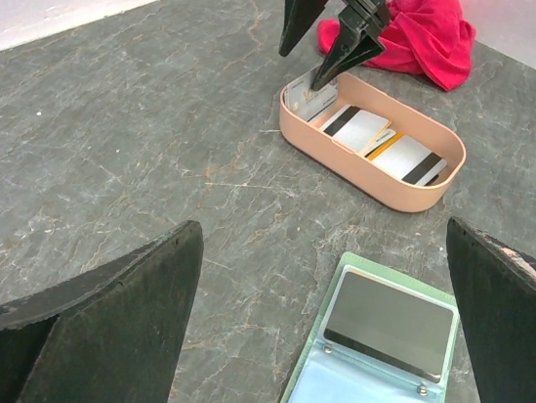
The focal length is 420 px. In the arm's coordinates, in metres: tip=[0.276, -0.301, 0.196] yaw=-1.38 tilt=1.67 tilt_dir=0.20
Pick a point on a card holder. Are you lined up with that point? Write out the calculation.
Card holder: pixel (406, 197)
Where the gripper would land if it went straight down: (294, 396)
Error right in the picture ≈ 0.090 m
Error up in the picture ≈ 0.161 m
Picture right, in the arm's axes = (cos(yaw), sin(yaw)) = (cos(-1.38), sin(-1.38)) = (0.190, -0.982)
Picture up, in the arm's axes = (-sin(yaw), cos(yaw)) = (0.982, 0.190)
Move = error right × picture right + error up × picture up = 0.090 × (0.190, -0.982) + 0.161 × (0.982, 0.190) = (0.175, -0.058) m
New position = tip + move = (0.276, -0.301) + (0.175, -0.058) = (0.451, -0.359) m
Length of the move = √(0.175² + (-0.058)²) = 0.184 m
Lined up (within 0.02 m)? 0.184 ≥ 0.02, so no
